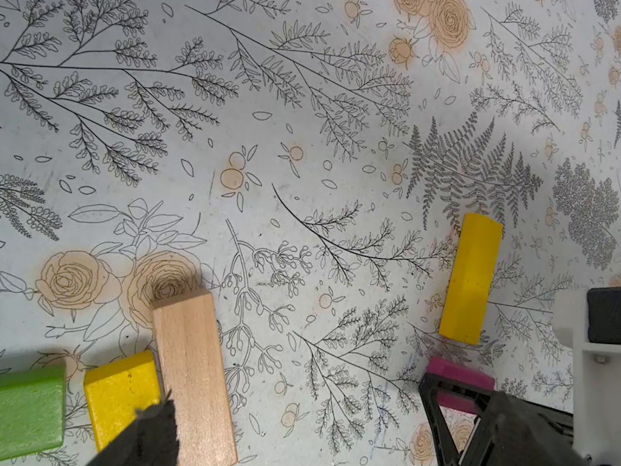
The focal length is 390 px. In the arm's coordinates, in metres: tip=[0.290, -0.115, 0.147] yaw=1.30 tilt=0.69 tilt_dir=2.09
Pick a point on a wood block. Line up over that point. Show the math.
Wood block: pixel (183, 318)
Where the gripper would land: (207, 301)
Error right in the image ≈ -0.011 m
Error up in the image ≈ -0.006 m
Image right, in the arm's axes = (cos(yaw), sin(yaw)) = (cos(1.30), sin(1.30)) = (0.267, 0.964)
Image up, in the arm's axes = (-sin(yaw), cos(yaw)) = (-0.964, 0.267)
Move = error right × image right + error up × image up = -0.011 × (0.267, 0.964) + (-0.006) × (-0.964, 0.267) = (0.003, -0.012) m
Goal = tip + move = (0.290, -0.115) + (0.003, -0.012) = (0.293, -0.127) m
Length of the move = √(0.003² + (-0.012)²) = 0.012 m
Lined up to begin with (within 0.02 m)? 0.012 < 0.02, so yes
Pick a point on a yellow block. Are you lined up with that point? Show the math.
Yellow block: pixel (481, 233)
Where the gripper would land: (207, 301)
Error right in the image ≈ 0.205 m
Error up in the image ≈ 0.023 m
Image right, in the arm's axes = (cos(yaw), sin(yaw)) = (cos(1.30), sin(1.30)) = (0.267, 0.964)
Image up, in the arm's axes = (-sin(yaw), cos(yaw)) = (-0.964, 0.267)
Move = error right × image right + error up × image up = 0.205 × (0.267, 0.964) + 0.023 × (-0.964, 0.267) = (0.033, 0.204) m
Goal = tip + move = (0.290, -0.115) + (0.033, 0.204) = (0.323, 0.089) m
Length of the move = √(0.033² + 0.204²) = 0.207 m
Lined up (within 0.02 m)? 0.207 ≥ 0.02, so no
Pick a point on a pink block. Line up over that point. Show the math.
Pink block: pixel (447, 369)
Where the gripper would land: (207, 301)
Error right in the image ≈ 0.179 m
Error up in the image ≈ -0.072 m
Image right, in the arm's axes = (cos(yaw), sin(yaw)) = (cos(1.30), sin(1.30)) = (0.267, 0.964)
Image up, in the arm's axes = (-sin(yaw), cos(yaw)) = (-0.964, 0.267)
Move = error right × image right + error up × image up = 0.179 × (0.267, 0.964) + (-0.072) × (-0.964, 0.267) = (0.117, 0.153) m
Goal = tip + move = (0.290, -0.115) + (0.117, 0.153) = (0.407, 0.038) m
Length of the move = √(0.117² + 0.153²) = 0.193 m
Lined up to begin with (within 0.02 m)? 0.193 ≥ 0.02, so no
